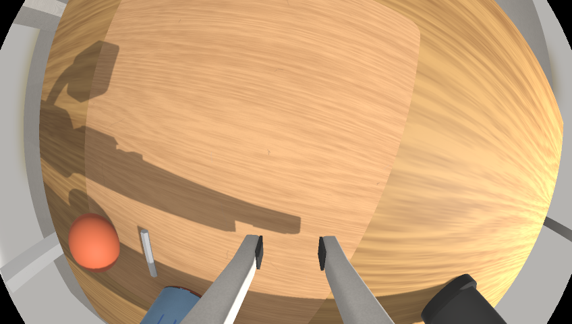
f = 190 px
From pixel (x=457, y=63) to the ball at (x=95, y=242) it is 32.7 cm.
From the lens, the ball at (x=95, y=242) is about 8.9 cm away.
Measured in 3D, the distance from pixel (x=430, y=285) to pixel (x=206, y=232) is 23.7 cm.
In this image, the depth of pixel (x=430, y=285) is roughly 13.8 cm.
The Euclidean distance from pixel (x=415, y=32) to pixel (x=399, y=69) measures 3.8 cm.
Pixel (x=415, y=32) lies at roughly 9.3 cm from the camera.
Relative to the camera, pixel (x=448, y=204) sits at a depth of 11.8 cm.
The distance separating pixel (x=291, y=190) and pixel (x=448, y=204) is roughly 13.7 cm.
